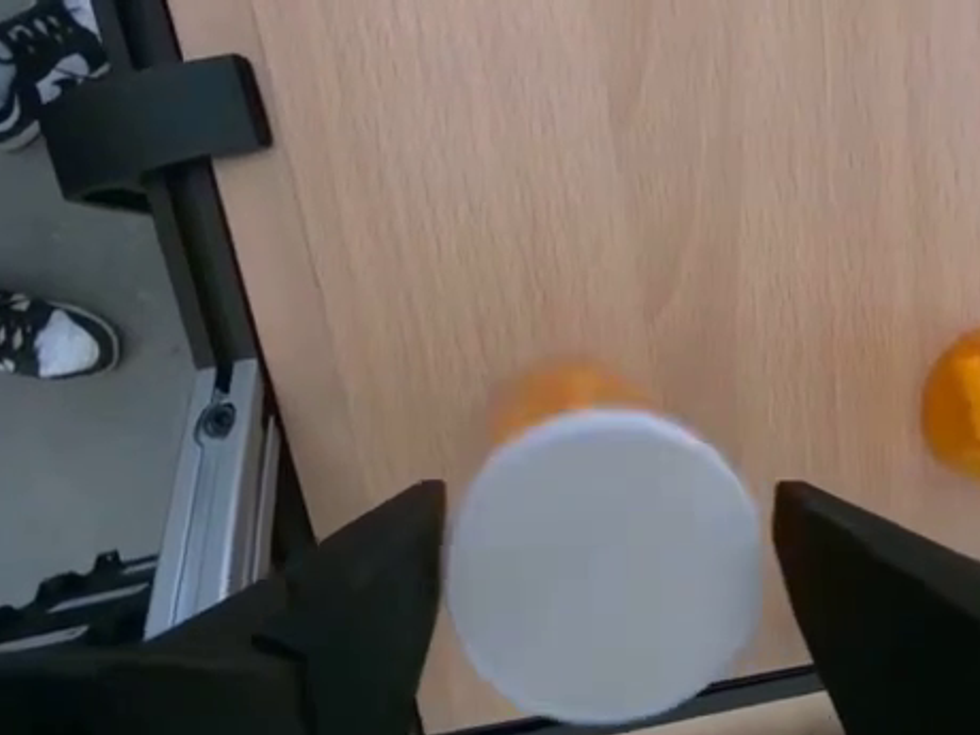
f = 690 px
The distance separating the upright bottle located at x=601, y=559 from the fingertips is 0.018 metres.
